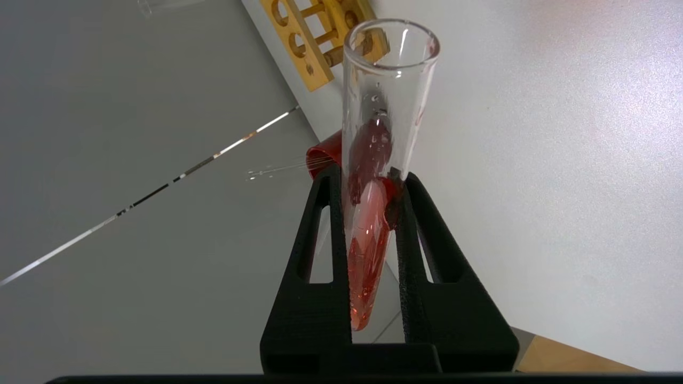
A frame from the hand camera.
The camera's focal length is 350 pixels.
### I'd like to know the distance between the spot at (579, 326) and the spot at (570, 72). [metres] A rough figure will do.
0.29 m

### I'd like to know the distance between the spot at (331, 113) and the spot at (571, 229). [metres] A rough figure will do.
0.31 m

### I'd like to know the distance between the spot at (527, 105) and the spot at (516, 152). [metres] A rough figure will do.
0.05 m

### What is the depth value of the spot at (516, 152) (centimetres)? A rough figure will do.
31 cm

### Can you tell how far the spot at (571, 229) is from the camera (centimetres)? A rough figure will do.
31 cm

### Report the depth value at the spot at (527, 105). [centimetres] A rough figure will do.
28 cm

